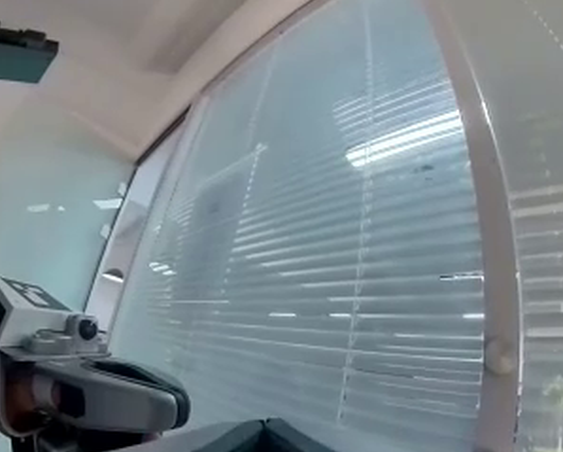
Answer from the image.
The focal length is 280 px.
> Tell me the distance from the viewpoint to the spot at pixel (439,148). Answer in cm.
34.8 centimetres
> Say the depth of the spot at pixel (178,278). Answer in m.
0.693 metres
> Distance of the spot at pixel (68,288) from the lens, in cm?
137.2 centimetres
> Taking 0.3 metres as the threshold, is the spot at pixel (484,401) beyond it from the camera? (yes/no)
no
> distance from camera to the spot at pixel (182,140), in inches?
45.5 inches
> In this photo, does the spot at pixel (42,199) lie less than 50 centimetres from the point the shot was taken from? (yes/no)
no
